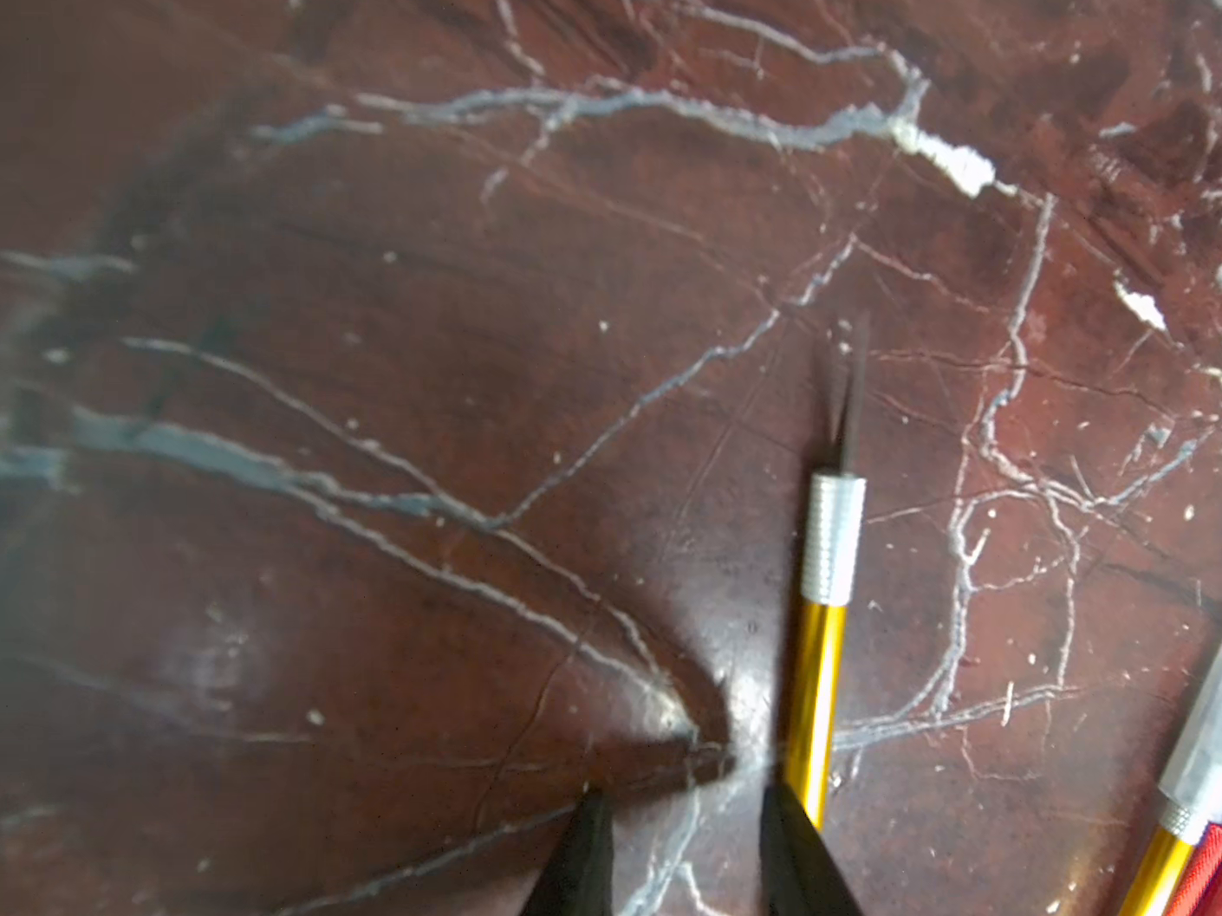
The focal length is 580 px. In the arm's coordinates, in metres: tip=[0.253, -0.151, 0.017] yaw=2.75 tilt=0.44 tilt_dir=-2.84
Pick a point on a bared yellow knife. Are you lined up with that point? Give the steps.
Bared yellow knife: pixel (822, 646)
Where the gripper would land: (672, 786)
Gap right in the picture ~ 0.026 m
Gap up in the picture ~ 0.021 m
Picture right, in the arm's axes = (cos(yaw), sin(yaw)) = (cos(2.75), sin(2.75)) = (-0.924, 0.382)
Picture up, in the arm's axes = (-sin(yaw), cos(yaw)) = (-0.382, -0.924)
Move = gap right * picture right + gap up * picture up = 0.026 * (-0.924, 0.382) + 0.021 * (-0.382, -0.924) = (-0.032, -0.009) m
New position = tip + move = (0.253, -0.151) + (-0.032, -0.009) = (0.221, -0.160) m
Length of the move = sqrt((-0.032)**2 + (-0.009)**2) = 0.033 m
Lined up (within 0.02 m)? 0.033 >= 0.02, so no
